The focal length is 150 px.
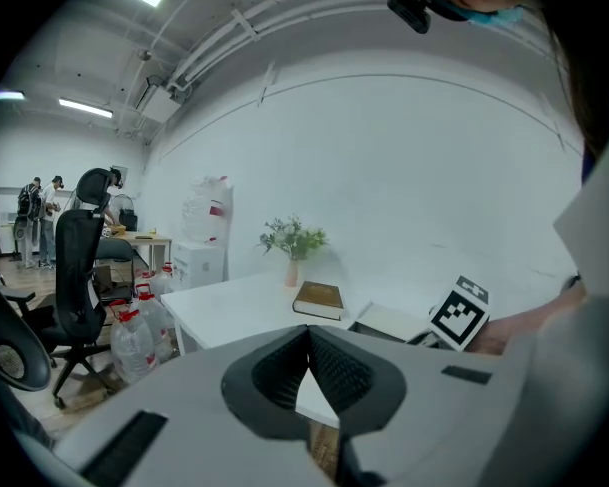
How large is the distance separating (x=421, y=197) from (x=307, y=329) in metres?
0.783

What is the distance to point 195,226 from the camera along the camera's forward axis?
923 millimetres

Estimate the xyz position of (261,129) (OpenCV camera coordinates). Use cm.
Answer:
(-33.0, -87.8, 99.1)

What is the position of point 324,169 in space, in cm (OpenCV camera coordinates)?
(10.9, -40.9, 78.5)

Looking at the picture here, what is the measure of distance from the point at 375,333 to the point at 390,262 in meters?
0.425

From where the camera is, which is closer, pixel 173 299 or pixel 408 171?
pixel 173 299

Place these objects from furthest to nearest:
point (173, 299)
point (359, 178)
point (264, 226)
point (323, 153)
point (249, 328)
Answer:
point (264, 226) > point (323, 153) > point (359, 178) > point (173, 299) > point (249, 328)

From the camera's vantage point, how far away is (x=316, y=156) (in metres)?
0.805

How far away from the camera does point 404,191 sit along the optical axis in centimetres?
62.0

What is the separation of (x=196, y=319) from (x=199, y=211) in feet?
2.764

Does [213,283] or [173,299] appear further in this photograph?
[213,283]

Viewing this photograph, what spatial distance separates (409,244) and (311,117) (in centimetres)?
95.4

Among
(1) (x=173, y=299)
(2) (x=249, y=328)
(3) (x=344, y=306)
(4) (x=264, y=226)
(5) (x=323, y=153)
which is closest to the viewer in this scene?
(2) (x=249, y=328)

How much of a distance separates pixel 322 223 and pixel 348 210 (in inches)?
5.89

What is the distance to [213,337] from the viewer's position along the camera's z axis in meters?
0.278

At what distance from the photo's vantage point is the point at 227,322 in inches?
13.69

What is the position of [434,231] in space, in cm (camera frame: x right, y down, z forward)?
(59.2, -6.1, 56.3)

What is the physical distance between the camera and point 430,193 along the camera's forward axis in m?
0.569

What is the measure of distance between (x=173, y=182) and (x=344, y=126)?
7.424 feet

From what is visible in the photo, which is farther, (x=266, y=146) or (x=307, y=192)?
(x=266, y=146)

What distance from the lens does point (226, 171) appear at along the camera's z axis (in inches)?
44.50

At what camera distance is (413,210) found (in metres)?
0.604

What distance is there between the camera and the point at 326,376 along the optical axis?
0.244 ft
